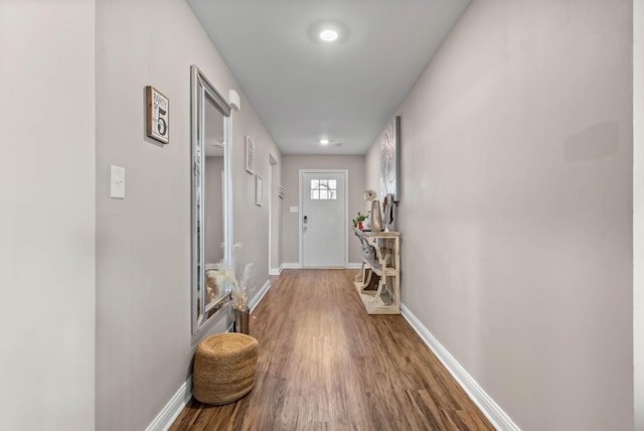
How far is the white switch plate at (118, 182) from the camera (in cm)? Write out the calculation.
Endpoints: (117, 166), (117, 198)
Actual span ≈ 12.2 cm
Apparent span = 198 - 166 = 32 px
Focal length ≈ 330 px
Distance from the camera = focal length × actual span / apparent span = 330 × 12.2 / 32 = 125.8 cm
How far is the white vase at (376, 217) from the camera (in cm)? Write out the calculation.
Endpoints: (376, 198), (376, 231)
Actual span ≈ 38.2 cm
Apparent span = 231 - 198 = 33 px
Distance from the camera = focal length × actual span / apparent span = 330 × 38.2 / 33 = 382.0 cm
